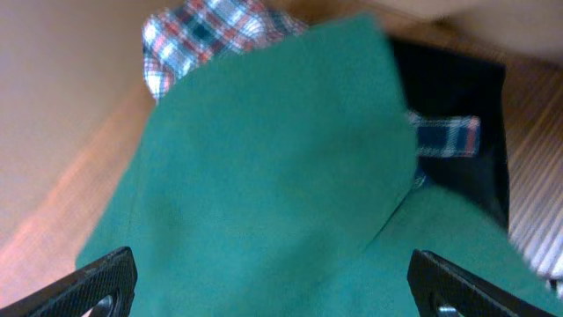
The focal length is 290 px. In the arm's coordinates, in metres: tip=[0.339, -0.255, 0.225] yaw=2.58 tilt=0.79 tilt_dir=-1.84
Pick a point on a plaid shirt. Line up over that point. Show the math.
Plaid shirt: pixel (212, 29)
Going straight down, the gripper lands at: (338, 257)
Offset right in the image ≈ -0.104 m
Offset up in the image ≈ 0.218 m
Image right, in the arm's axes = (cos(yaw), sin(yaw)) = (cos(2.58), sin(2.58)) = (-0.846, 0.533)
Image up, in the arm's axes = (-sin(yaw), cos(yaw)) = (-0.533, -0.846)
Move = offset right * image right + offset up * image up = -0.104 * (-0.846, 0.533) + 0.218 * (-0.533, -0.846) = (-0.028, -0.240) m
Target = tip + move = (0.339, -0.255) + (-0.028, -0.240) = (0.311, -0.495) m
Distance to move = sqrt((-0.028)^2 + (-0.240)^2) = 0.242 m
Lined up to begin with (within 0.02 m)? 0.242 >= 0.02, so no
